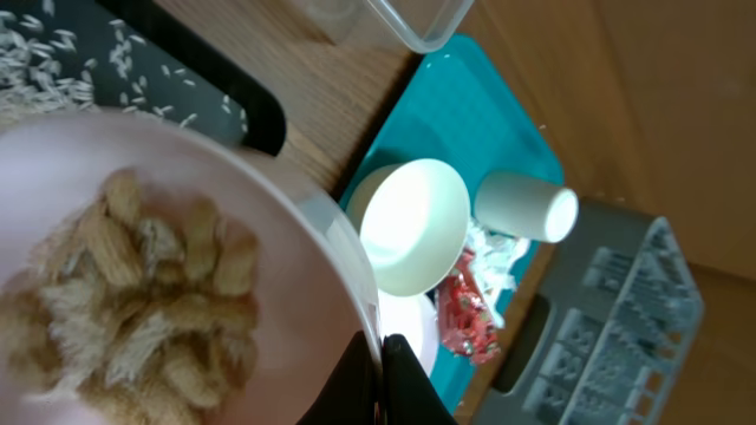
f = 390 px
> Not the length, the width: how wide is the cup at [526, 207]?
0.062m
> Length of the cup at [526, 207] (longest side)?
0.102m
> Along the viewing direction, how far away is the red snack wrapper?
0.380m
